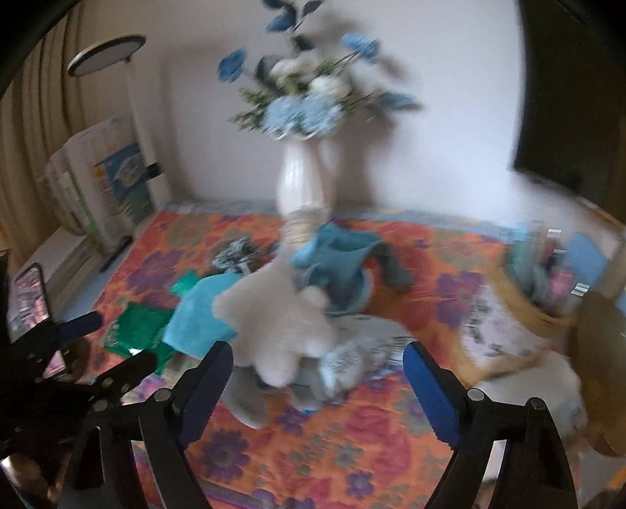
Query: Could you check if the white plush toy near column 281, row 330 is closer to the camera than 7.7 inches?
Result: Yes.
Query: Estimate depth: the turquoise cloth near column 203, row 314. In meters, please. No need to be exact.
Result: It's roughly 0.22 meters from the lens.
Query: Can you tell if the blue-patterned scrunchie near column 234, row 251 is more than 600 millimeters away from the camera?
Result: No.
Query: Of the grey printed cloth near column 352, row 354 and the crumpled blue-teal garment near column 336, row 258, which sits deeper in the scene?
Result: It would be the crumpled blue-teal garment.
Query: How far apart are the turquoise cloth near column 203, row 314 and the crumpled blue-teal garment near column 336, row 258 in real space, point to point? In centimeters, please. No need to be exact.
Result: My estimate is 15 centimeters.
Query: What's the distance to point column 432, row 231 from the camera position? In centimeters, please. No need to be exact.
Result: Its depth is about 39 centimeters.
